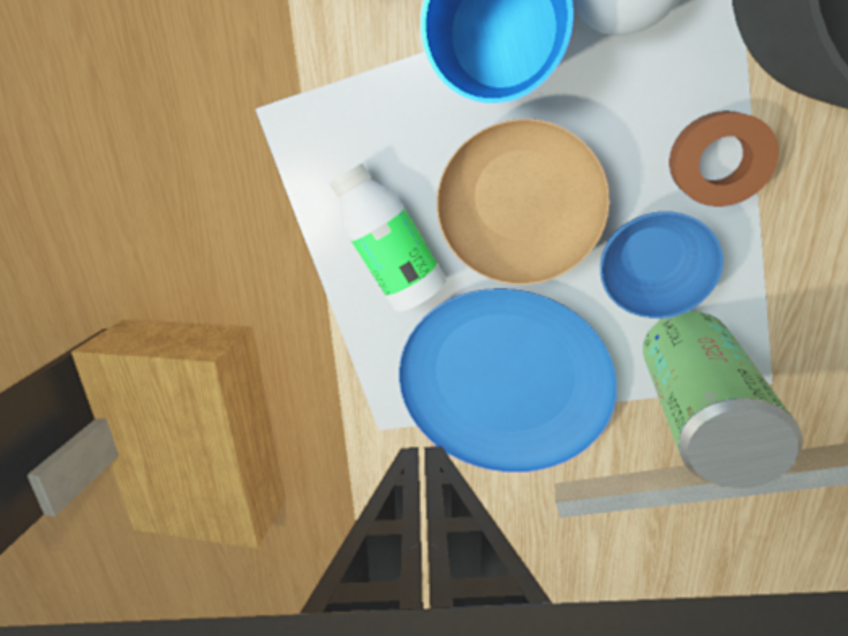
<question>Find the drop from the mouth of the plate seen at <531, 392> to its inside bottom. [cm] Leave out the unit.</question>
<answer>1.8</answer>
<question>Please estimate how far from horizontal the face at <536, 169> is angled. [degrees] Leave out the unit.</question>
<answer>0</answer>
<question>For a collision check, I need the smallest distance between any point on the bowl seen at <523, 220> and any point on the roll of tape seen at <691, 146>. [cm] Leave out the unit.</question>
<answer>4.7</answer>
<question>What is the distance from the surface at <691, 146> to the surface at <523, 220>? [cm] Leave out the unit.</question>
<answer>12.3</answer>
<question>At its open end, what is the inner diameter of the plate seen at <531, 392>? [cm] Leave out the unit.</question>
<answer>18.1</answer>
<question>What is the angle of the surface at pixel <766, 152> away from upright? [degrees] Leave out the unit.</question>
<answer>90</answer>
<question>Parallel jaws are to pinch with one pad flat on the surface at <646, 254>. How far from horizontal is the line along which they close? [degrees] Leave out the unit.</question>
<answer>90</answer>
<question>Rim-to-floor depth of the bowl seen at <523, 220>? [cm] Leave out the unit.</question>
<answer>3.1</answer>
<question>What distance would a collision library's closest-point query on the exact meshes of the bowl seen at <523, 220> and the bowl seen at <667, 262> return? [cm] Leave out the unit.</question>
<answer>0.7</answer>
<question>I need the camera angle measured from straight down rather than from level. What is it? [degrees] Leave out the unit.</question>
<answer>30</answer>
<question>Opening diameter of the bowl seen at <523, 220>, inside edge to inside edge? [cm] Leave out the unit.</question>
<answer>11.7</answer>
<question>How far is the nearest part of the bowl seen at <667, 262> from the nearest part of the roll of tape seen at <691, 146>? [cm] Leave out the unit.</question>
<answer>1.1</answer>
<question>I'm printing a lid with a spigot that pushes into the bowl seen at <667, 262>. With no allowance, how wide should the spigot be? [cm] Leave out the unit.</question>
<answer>7.7</answer>
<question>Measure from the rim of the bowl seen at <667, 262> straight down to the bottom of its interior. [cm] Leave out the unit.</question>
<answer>2.7</answer>
